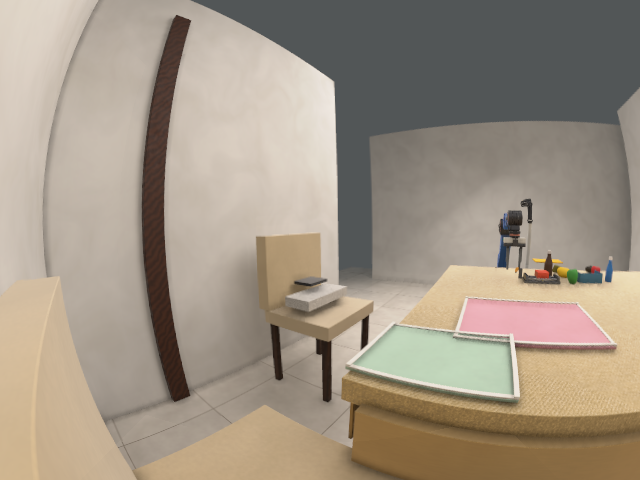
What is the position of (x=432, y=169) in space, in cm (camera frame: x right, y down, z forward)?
(188.7, -118.3, 394.0)

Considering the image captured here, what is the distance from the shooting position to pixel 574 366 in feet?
1.049

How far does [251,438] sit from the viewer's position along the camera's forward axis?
0.501 metres

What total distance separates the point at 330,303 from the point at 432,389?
4.281 feet

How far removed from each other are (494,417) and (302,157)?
7.254ft

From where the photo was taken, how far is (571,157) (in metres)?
2.476

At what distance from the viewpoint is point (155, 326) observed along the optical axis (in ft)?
3.769

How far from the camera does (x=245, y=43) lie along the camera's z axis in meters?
1.566

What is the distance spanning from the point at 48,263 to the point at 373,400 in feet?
4.620

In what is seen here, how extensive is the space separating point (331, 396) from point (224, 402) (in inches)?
25.64

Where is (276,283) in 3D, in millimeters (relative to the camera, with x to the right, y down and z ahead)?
(-270, 270, 1570)

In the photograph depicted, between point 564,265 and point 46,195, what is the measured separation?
5441 mm

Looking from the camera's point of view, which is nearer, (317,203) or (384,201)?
(317,203)

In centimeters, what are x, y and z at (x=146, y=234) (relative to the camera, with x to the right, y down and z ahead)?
(-89.5, -2.8, 112.4)

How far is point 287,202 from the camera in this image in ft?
6.774

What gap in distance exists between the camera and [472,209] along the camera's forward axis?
3598mm

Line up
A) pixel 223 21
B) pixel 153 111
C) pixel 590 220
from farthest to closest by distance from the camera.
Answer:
1. pixel 590 220
2. pixel 223 21
3. pixel 153 111

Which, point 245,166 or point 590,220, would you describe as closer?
point 245,166

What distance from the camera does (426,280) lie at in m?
4.129

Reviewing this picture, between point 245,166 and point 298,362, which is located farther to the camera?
point 298,362

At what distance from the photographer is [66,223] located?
79.5cm

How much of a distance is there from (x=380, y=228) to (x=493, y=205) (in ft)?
6.709

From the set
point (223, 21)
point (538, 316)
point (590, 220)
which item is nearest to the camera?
point (538, 316)
